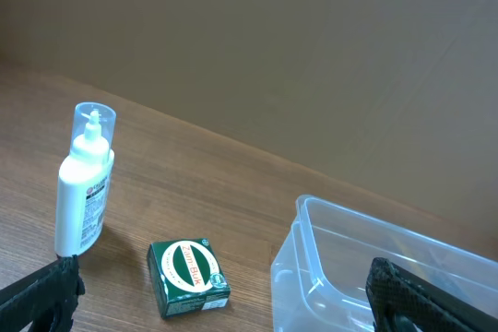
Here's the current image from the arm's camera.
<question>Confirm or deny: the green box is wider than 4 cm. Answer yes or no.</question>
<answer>yes</answer>
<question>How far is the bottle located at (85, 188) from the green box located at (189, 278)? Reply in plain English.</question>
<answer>It comes to 11.7 cm.</answer>
